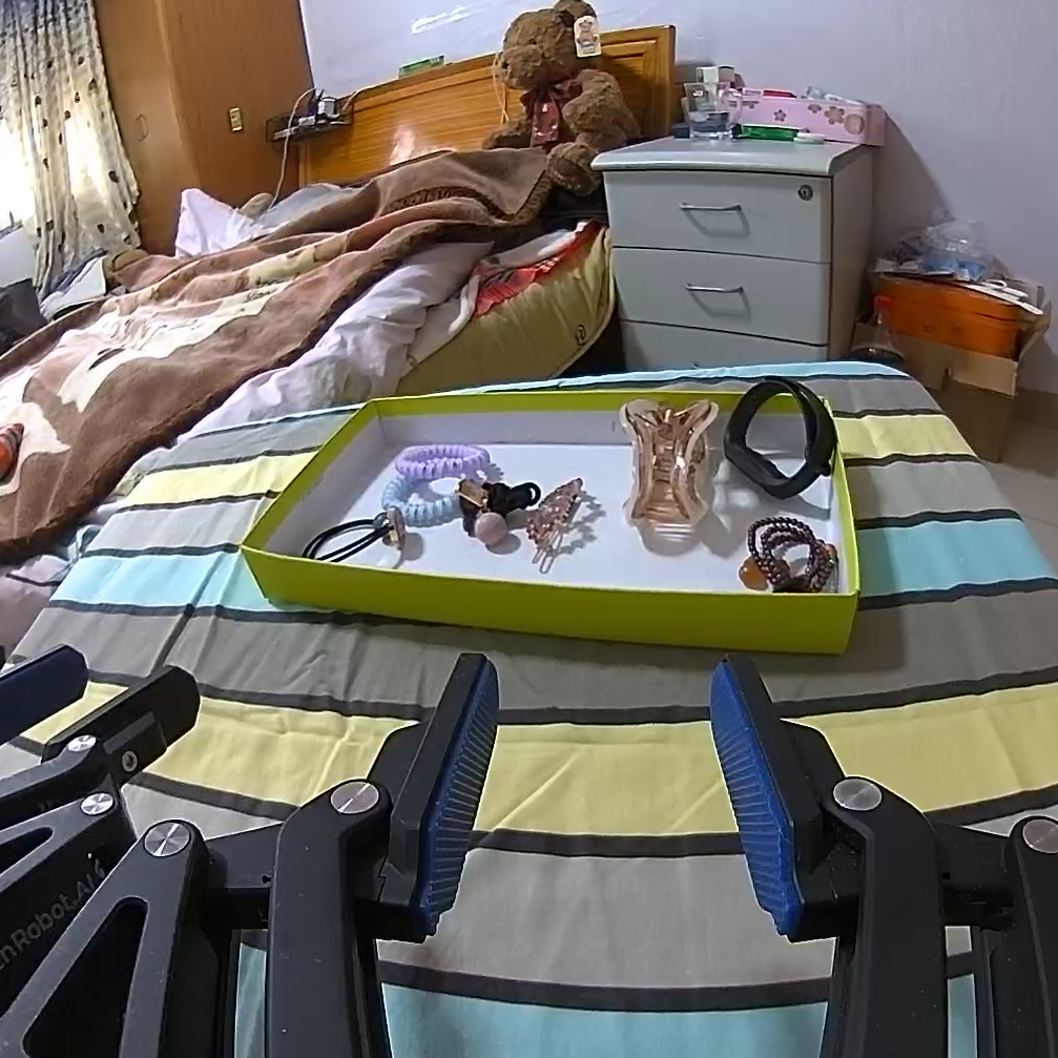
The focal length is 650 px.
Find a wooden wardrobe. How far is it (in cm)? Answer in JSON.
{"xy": [181, 111], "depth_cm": 147.8}
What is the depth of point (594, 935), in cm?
16.4
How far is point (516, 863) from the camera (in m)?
0.186
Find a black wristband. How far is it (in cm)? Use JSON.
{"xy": [816, 419], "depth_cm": 29.4}
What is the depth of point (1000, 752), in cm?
18.8
